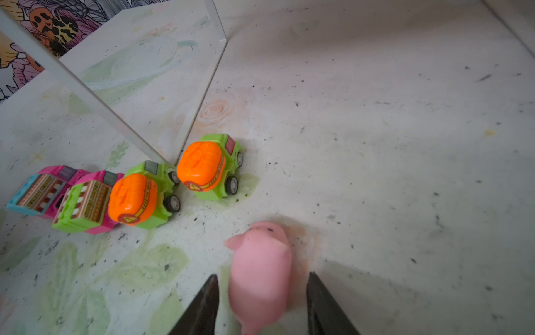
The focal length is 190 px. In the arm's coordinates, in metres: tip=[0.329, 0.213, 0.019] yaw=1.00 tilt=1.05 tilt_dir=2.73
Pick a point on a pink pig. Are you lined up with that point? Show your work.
Pink pig: pixel (259, 284)
Where the gripper would land if lowered vertically: (260, 284)
Error right in the picture ≈ 0.003 m
Error up in the picture ≈ -0.001 m
Picture right, in the arm's axes = (cos(yaw), sin(yaw)) = (cos(1.00), sin(1.00)) = (0.540, 0.841)
Picture up, in the arm's axes = (-sin(yaw), cos(yaw)) = (-0.841, 0.540)
Move = error right × picture right + error up × picture up = 0.003 × (0.540, 0.841) + (-0.001) × (-0.841, 0.540) = (0.002, 0.002) m
New position = tip + move = (0.329, 0.213) + (0.002, 0.002) = (0.331, 0.215) m
Length of the move = √(0.002² + 0.002²) = 0.003 m
Lined up (within 0.02 m)? 0.003 < 0.02, so yes
